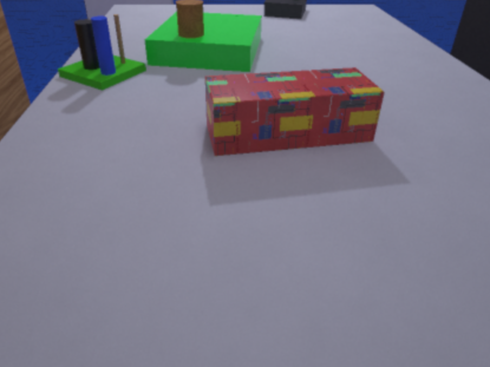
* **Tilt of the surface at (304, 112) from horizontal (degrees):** 90°
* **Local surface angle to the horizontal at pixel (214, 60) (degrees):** 90°
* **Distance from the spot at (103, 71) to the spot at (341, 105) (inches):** 11.6 in
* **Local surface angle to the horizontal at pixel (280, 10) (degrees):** 89°
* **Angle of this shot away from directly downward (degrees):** 53°
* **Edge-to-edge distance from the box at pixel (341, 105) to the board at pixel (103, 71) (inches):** 6.0 in
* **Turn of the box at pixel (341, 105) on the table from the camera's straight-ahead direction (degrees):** 78°
